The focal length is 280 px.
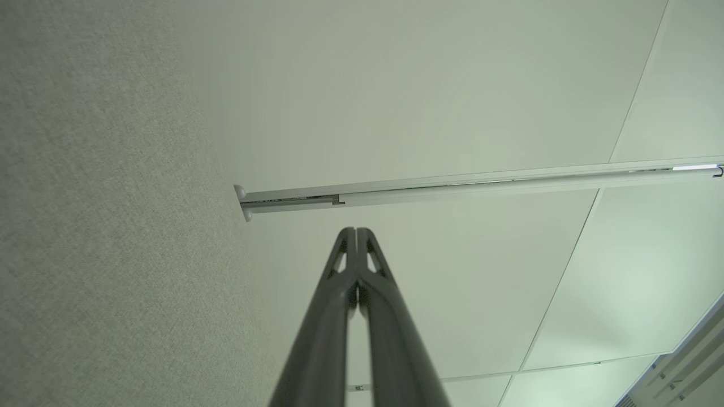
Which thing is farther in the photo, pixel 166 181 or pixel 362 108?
pixel 362 108

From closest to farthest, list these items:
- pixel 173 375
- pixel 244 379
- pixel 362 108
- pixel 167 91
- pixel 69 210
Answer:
pixel 69 210 < pixel 173 375 < pixel 167 91 < pixel 244 379 < pixel 362 108

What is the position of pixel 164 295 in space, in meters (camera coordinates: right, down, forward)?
(-0.200, 0.082, 0.272)

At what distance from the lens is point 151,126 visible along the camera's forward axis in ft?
0.904

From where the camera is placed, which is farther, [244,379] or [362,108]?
[362,108]

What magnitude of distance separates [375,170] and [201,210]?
16.73 inches

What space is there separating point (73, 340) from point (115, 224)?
89 mm

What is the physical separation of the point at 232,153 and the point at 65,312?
1.810ft

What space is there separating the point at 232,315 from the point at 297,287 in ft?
1.380

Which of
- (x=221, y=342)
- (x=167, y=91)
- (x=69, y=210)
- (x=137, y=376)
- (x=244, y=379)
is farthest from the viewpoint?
(x=244, y=379)

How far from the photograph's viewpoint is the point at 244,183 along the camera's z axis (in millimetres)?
701

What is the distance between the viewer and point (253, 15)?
525 mm

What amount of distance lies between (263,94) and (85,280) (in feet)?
1.699

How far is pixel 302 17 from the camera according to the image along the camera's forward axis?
1.735 feet

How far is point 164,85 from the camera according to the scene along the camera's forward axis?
12.10 inches

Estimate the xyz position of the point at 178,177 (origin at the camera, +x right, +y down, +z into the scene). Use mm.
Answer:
(-216, -44, 320)

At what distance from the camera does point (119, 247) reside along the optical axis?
0.219 meters

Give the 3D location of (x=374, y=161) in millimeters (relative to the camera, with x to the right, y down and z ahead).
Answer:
(28, -133, 684)

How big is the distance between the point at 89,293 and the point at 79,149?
0.104 meters

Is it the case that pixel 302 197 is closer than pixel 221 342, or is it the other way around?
pixel 221 342

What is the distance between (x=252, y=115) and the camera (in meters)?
0.624

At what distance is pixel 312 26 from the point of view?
0.534m

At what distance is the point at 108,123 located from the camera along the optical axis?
21.7 centimetres
